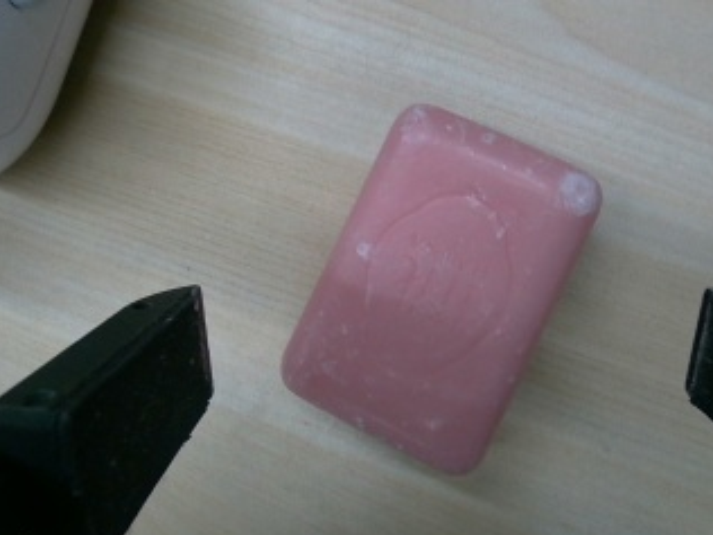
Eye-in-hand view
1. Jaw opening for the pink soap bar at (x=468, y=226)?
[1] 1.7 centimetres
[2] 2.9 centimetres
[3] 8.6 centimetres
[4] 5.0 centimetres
[4]
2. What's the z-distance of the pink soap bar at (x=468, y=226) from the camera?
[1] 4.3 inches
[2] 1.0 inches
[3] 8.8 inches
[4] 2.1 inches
[1]
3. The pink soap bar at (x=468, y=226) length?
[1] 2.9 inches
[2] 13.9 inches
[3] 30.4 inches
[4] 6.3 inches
[1]
